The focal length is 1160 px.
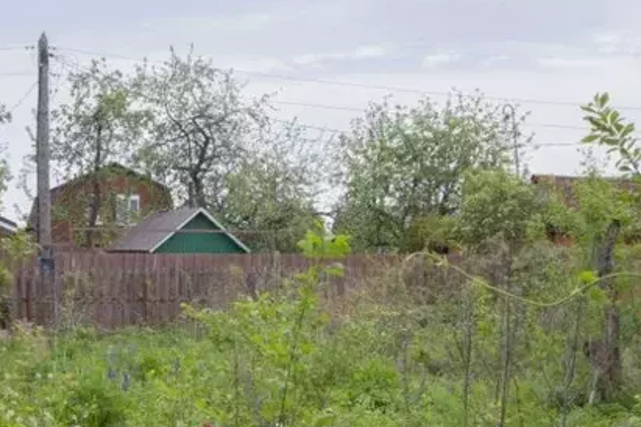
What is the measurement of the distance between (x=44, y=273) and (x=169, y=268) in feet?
8.46

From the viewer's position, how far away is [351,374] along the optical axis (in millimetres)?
9391

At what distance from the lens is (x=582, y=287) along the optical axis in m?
2.38

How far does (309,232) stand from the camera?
13.6 feet

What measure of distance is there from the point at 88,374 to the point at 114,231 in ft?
96.7

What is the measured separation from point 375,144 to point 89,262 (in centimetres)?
1697

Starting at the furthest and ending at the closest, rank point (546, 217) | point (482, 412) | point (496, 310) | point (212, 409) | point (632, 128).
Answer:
point (546, 217), point (496, 310), point (482, 412), point (212, 409), point (632, 128)

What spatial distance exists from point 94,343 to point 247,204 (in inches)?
994

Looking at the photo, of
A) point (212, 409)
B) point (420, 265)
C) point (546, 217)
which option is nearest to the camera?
point (212, 409)

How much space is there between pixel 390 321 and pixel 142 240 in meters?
24.8

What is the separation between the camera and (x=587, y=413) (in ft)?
26.7

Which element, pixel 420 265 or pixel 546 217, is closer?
pixel 420 265

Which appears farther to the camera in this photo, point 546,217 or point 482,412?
point 546,217

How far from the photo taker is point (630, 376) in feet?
33.6

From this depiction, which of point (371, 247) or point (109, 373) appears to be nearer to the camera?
point (109, 373)

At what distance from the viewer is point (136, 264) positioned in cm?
2137

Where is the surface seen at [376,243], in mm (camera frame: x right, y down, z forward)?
(1645, 932, 35520)

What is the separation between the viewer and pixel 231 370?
4.92 metres

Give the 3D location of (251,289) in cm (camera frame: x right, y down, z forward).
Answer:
(-124, 136, 2085)

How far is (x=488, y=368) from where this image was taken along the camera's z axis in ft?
25.6

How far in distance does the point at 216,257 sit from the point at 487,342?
14142mm

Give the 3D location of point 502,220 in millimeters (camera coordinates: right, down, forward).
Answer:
(4087, 180, 27201)

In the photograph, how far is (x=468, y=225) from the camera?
27.8 meters
